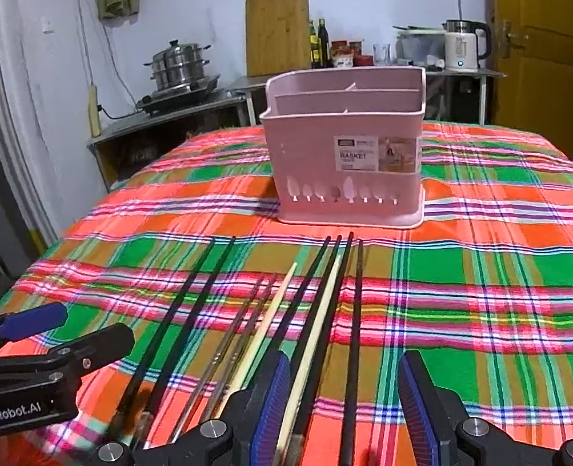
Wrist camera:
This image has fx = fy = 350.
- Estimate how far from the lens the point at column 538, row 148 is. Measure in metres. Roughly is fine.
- around 0.43 m
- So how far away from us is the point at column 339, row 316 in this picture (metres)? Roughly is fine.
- around 0.23 m
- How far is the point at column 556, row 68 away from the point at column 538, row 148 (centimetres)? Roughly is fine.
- around 143 cm
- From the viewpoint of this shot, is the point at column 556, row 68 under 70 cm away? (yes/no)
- no
